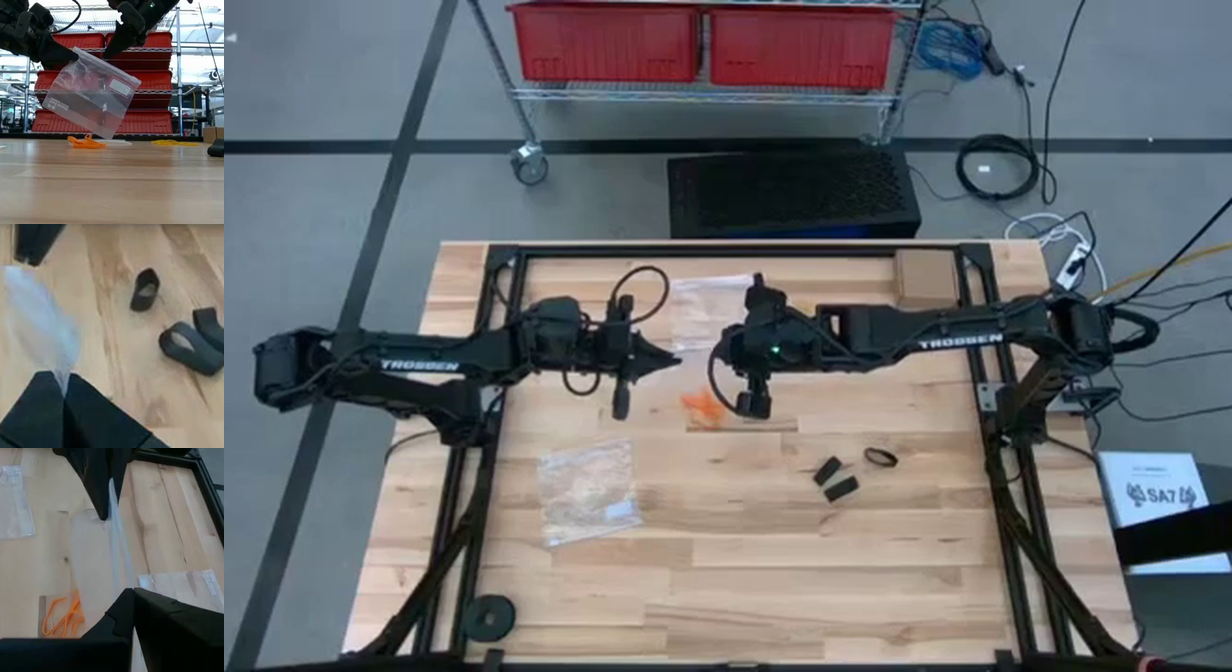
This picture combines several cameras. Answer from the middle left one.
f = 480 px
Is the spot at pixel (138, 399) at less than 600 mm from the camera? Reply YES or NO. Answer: YES
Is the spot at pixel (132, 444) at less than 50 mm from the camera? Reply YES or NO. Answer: NO
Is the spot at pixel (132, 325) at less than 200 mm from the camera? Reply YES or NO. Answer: NO
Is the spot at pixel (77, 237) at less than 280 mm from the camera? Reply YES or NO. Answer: NO
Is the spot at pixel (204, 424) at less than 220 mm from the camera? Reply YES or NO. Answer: NO
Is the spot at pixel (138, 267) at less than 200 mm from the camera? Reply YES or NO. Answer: NO
